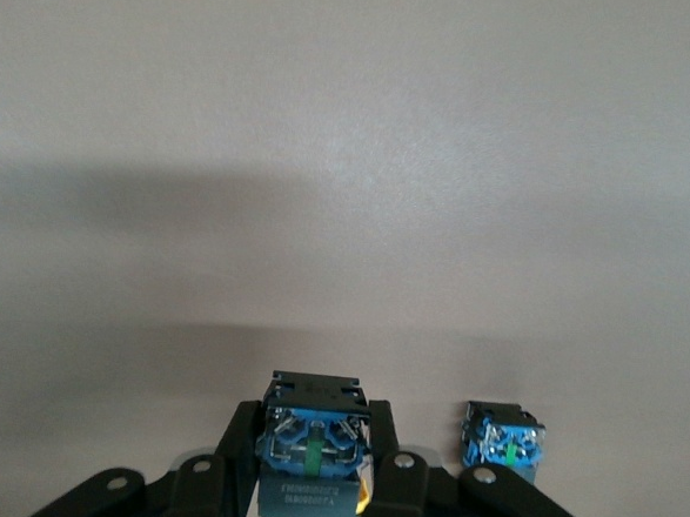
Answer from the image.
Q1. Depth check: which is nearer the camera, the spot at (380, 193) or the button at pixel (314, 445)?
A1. the button at pixel (314, 445)

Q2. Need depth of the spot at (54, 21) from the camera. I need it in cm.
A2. about 19.8 cm

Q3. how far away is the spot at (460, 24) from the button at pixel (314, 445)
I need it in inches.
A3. about 7.9 in

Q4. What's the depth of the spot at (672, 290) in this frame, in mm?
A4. about 263 mm

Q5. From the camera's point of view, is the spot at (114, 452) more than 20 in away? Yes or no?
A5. no

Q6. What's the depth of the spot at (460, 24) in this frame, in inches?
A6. about 8.7 in

